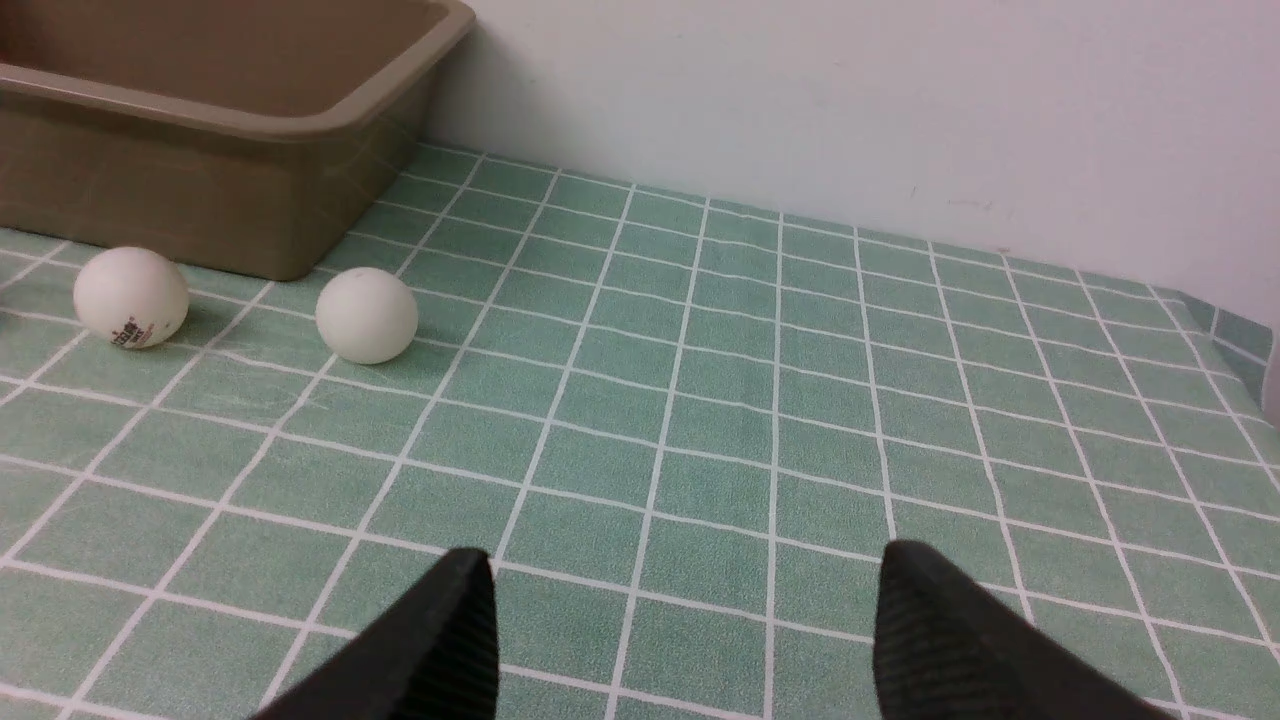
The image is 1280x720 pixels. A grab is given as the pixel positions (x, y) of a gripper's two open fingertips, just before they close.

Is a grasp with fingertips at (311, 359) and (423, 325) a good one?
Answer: Yes

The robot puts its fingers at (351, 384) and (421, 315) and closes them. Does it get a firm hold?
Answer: Yes

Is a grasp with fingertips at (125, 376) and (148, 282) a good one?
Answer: No

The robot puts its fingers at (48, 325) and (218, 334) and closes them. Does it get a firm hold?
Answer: Yes

